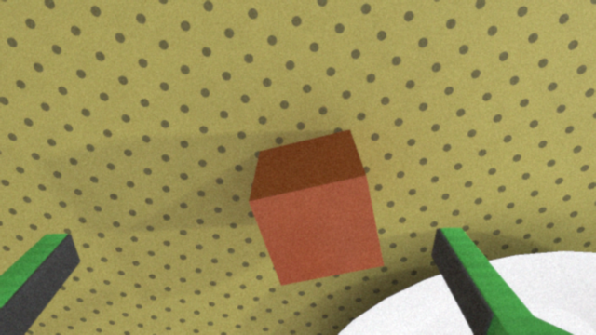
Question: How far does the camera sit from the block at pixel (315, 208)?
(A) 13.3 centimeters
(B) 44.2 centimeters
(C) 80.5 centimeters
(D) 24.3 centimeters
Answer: (A) 13.3 centimeters

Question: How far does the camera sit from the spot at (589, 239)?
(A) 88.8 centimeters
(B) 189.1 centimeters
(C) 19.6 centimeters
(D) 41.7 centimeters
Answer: (C) 19.6 centimeters

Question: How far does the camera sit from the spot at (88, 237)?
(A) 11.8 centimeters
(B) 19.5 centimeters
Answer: (B) 19.5 centimeters

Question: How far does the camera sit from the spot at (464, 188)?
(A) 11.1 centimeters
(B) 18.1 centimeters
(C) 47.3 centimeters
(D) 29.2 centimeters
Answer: (B) 18.1 centimeters

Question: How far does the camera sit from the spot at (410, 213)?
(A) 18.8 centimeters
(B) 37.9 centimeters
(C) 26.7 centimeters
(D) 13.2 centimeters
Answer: (A) 18.8 centimeters

